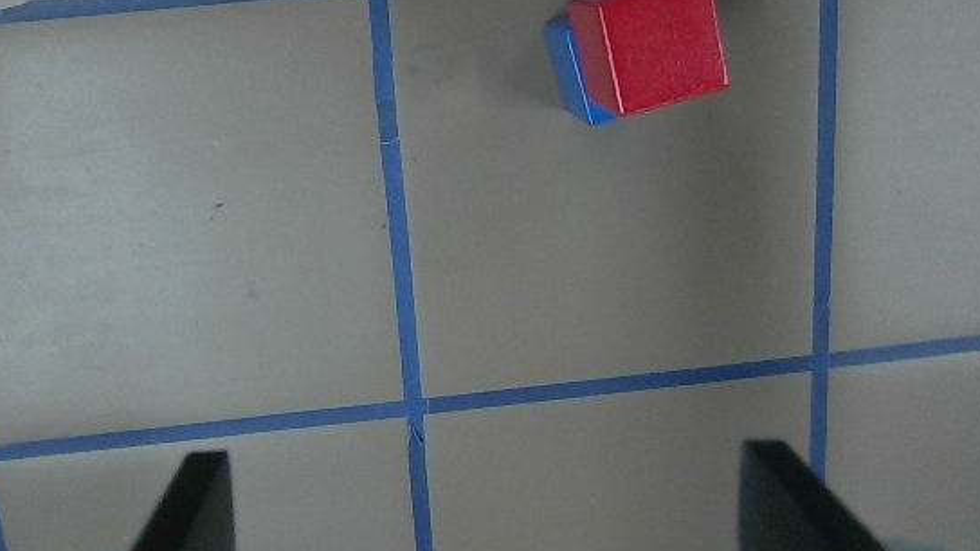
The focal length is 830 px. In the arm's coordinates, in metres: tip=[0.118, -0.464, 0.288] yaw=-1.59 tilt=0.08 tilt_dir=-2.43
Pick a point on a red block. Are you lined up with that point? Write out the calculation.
Red block: pixel (649, 40)
Going straight down, the gripper lands at: (414, 189)
Error right in the picture ≈ 0.097 m
Error up in the picture ≈ 0.079 m
Picture right, in the arm's axes = (cos(yaw), sin(yaw)) = (cos(-1.59), sin(-1.59)) = (-0.019, -1.000)
Picture up, in the arm's axes = (-sin(yaw), cos(yaw)) = (1.000, -0.019)
Move = error right × picture right + error up × picture up = 0.097 × (-0.019, -1.000) + 0.079 × (1.000, -0.019) = (0.077, -0.099) m
New position = tip + move = (0.118, -0.464) + (0.077, -0.099) = (0.195, -0.563) m
Length of the move = √(0.077² + (-0.099)²) = 0.125 m
Lined up (within 0.02 m)? 0.125 ≥ 0.02, so no
